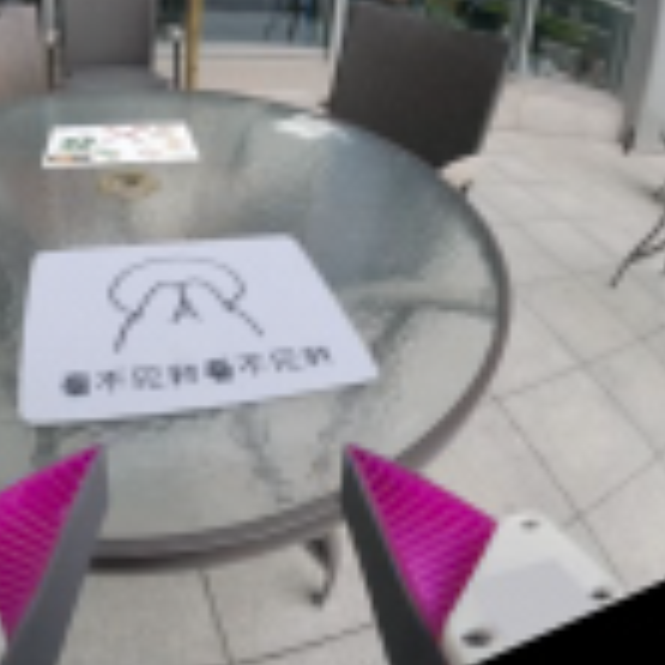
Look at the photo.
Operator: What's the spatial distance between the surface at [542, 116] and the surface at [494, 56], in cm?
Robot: 327.4 centimeters
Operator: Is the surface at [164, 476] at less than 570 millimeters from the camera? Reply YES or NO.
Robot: YES
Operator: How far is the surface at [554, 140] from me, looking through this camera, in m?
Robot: 3.986 meters
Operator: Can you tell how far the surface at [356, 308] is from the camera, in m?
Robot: 0.474 meters
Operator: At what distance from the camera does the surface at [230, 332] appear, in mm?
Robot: 413 millimeters
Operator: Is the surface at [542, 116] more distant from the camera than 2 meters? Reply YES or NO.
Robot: YES
